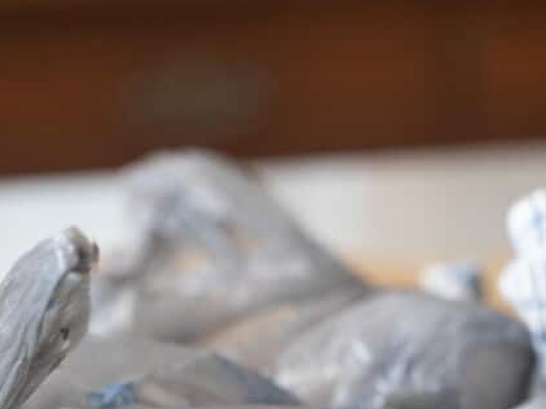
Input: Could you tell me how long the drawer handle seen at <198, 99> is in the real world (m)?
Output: It's 0.11 m long.
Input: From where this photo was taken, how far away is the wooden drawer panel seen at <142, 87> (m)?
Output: The depth is 2.11 m.
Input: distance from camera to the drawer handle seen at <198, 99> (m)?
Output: Close to 2.13 m.
